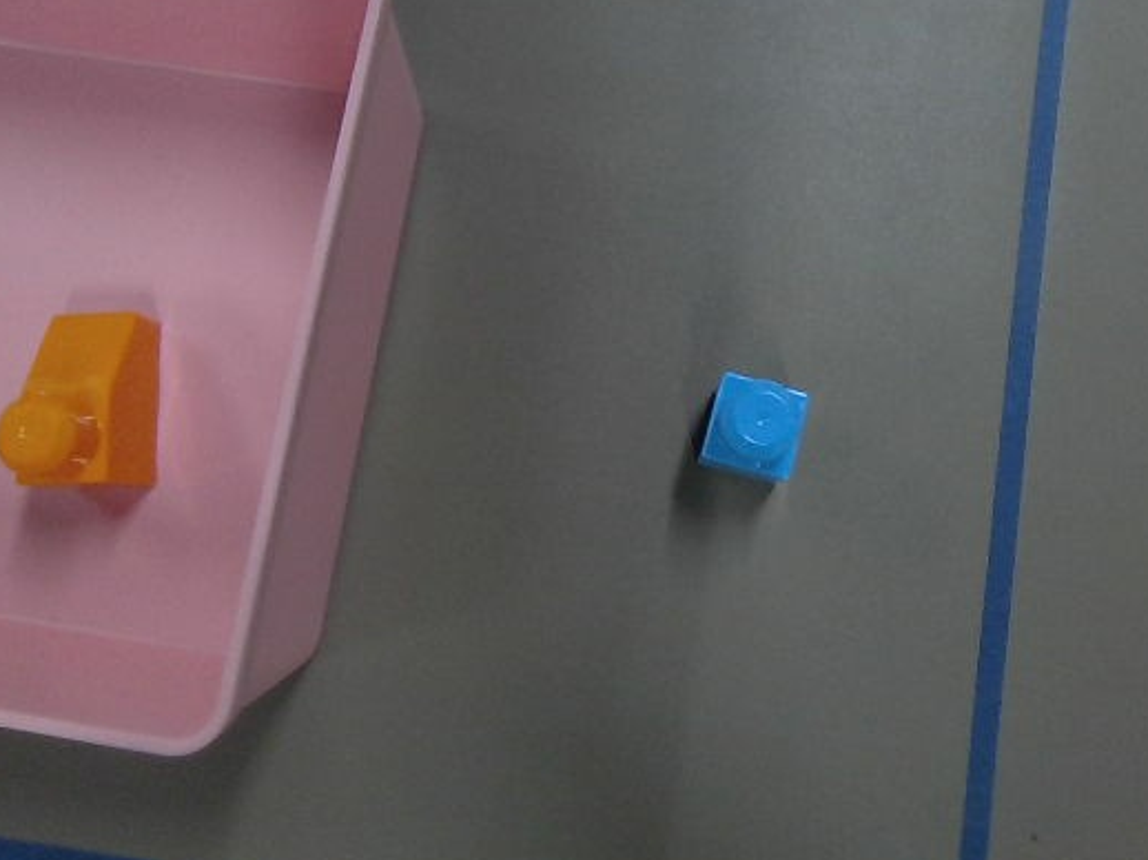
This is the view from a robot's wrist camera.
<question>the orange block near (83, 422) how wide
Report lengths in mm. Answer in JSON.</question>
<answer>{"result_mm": 49}</answer>
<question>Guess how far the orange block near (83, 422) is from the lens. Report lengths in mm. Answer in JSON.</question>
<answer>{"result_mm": 342}</answer>
